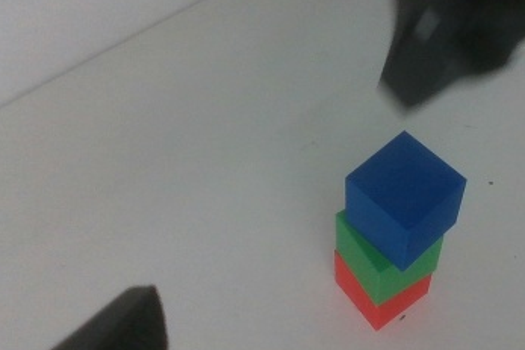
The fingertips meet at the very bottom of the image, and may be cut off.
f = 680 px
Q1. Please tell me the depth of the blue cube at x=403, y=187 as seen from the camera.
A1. 38.1 cm.

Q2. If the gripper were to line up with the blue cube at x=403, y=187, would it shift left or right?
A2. Right.

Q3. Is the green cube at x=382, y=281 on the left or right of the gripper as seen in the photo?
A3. Right.

